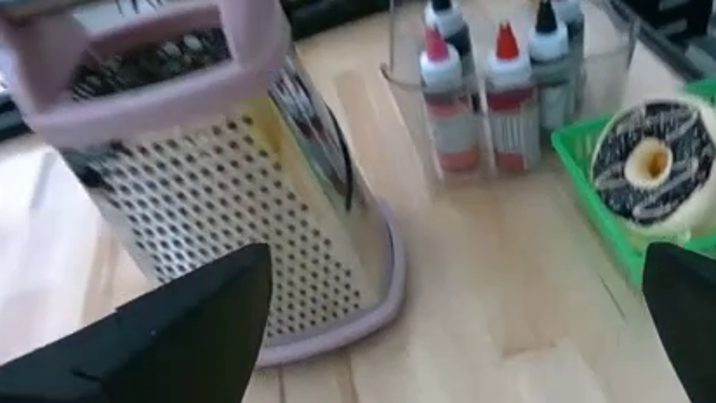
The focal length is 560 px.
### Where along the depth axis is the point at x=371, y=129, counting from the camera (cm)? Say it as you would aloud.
fifty centimetres

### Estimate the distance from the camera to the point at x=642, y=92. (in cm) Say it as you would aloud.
forty-four centimetres

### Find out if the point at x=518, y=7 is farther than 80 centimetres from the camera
no

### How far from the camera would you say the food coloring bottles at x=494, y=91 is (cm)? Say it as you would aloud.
thirty-seven centimetres

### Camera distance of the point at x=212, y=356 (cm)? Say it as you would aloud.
nine centimetres

